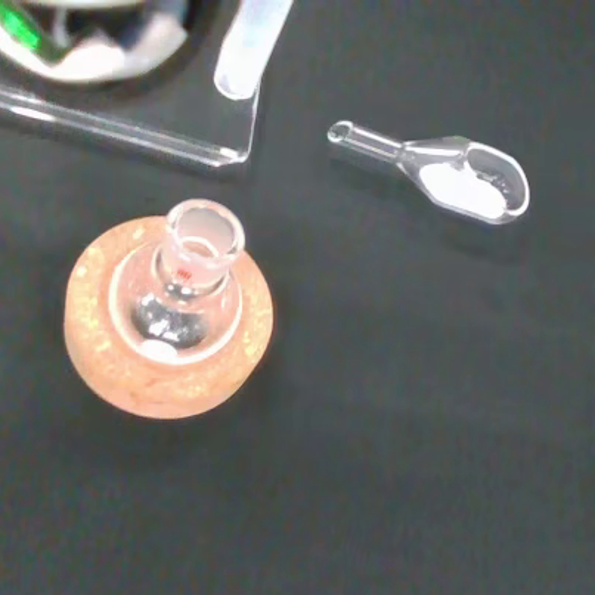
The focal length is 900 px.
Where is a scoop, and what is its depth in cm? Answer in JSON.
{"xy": [456, 170], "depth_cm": 45.6}
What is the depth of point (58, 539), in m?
0.34
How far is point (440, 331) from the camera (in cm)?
43.9
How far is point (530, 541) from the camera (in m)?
0.42
